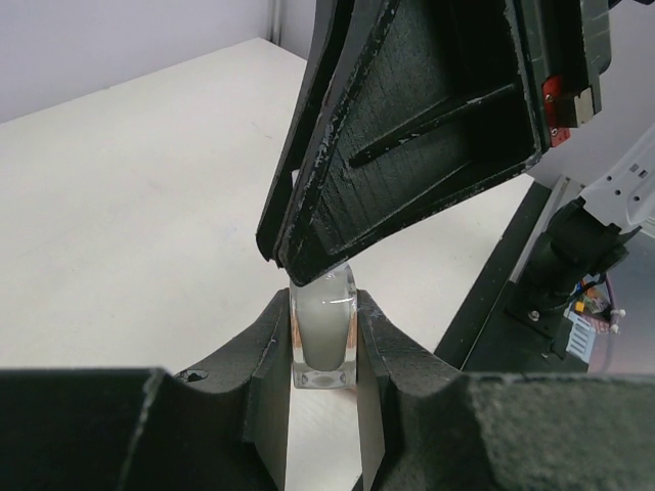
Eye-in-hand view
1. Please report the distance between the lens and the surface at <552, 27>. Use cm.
10.1
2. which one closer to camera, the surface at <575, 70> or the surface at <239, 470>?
surface at <239, 470>
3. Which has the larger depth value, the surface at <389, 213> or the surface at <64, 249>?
surface at <64, 249>
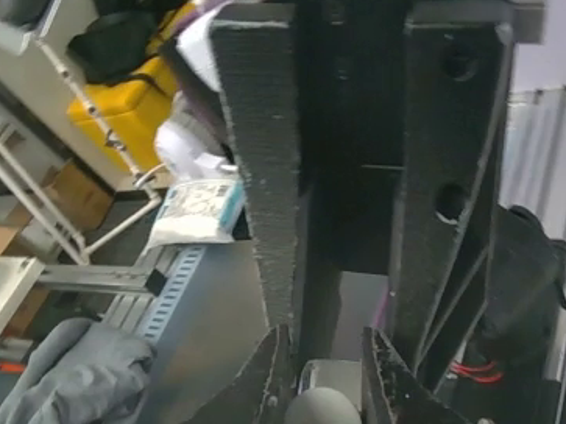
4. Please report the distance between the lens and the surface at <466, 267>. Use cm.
17.2
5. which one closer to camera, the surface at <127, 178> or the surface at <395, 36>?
surface at <395, 36>
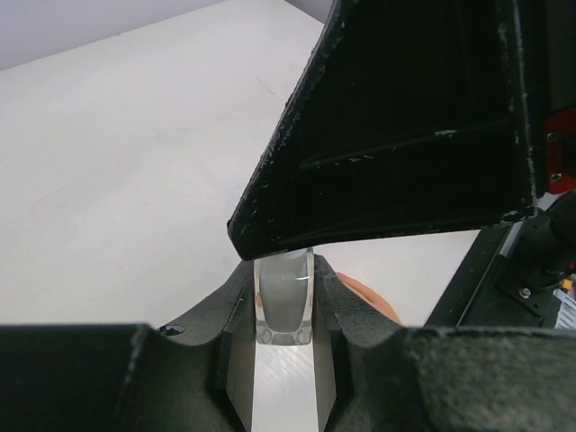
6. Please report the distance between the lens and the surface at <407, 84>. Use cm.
8.1
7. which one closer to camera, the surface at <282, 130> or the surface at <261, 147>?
surface at <282, 130>
